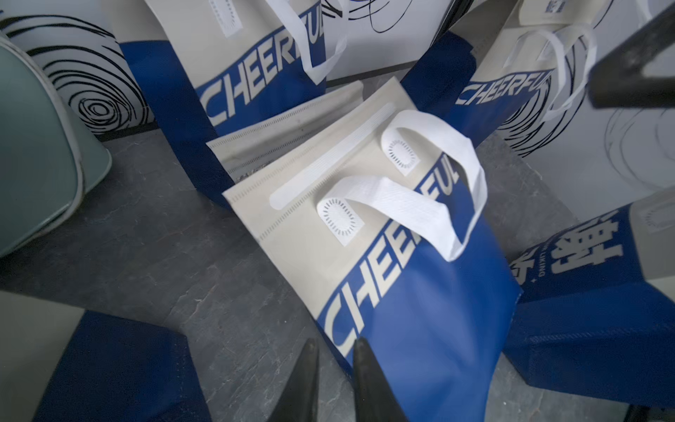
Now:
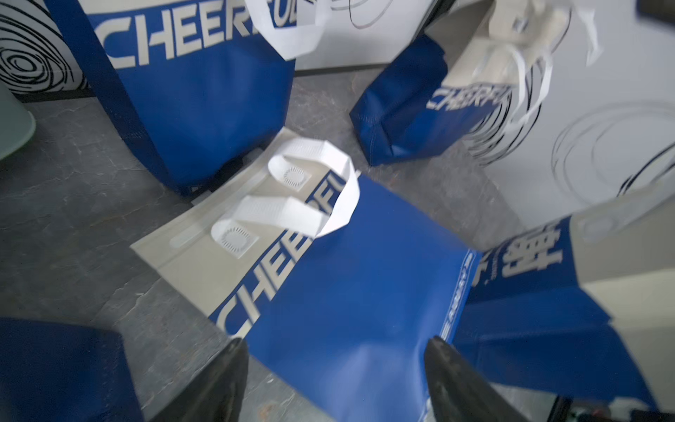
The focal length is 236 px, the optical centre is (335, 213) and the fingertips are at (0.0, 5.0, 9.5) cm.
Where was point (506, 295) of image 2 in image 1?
[559, 294]
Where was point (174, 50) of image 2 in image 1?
[249, 95]
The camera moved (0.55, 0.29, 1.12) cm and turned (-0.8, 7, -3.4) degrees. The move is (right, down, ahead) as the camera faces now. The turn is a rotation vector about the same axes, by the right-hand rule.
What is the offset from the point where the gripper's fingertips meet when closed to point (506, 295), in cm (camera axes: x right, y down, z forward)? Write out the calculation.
In image 1: (559, 294)
Lens distortion: small
Corrected for the turn = (559, 294) rotated by (0.8, -7, 3.4) degrees = (504, 294)
Disparity in x = 504 - 506 = -2 px, too small to triangulate
Estimated depth ~ 27.0 cm
Right of the camera ~ 19.7 cm
Down from the camera ~ 8.8 cm
From the fingertips = (right, down, depth) - fingertips = (19.7, 8.8, 27.0) - (0.0, 5.0, 9.5) = (19.7, 3.8, 17.5) cm
Between the fingers? no
